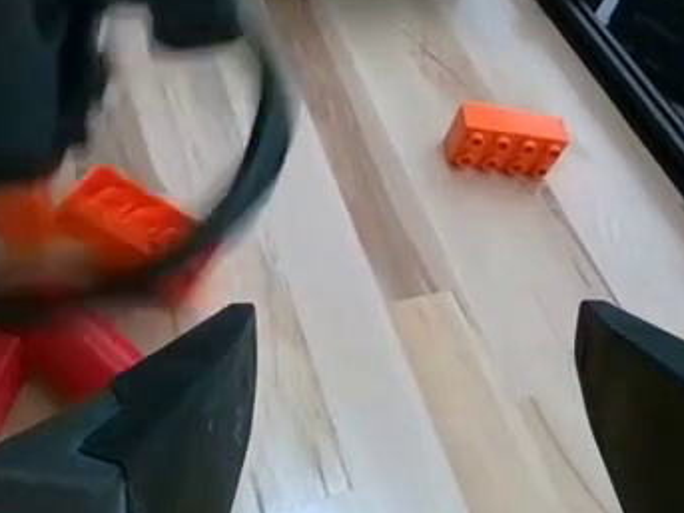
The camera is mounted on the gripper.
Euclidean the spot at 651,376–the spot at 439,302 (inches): 9.6
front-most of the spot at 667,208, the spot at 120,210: spot at 120,210
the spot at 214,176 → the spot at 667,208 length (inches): 11.0
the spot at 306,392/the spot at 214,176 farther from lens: spot at 214,176
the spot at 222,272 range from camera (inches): 12.1
